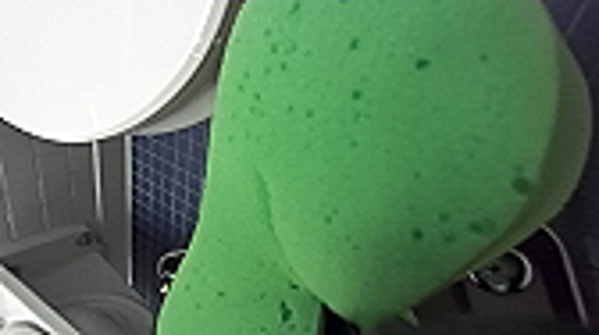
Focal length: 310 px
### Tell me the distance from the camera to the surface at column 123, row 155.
1060 mm

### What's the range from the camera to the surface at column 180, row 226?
1035 mm

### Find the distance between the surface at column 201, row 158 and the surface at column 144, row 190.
338 mm

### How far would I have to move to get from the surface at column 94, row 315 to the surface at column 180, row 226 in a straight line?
345 mm

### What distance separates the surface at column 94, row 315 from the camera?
755 mm

